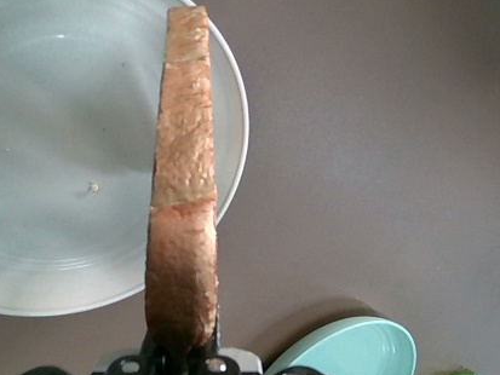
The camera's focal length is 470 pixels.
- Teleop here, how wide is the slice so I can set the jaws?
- 1.8 centimetres
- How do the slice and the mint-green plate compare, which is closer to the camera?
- The slice
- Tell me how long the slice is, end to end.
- 11.9 centimetres
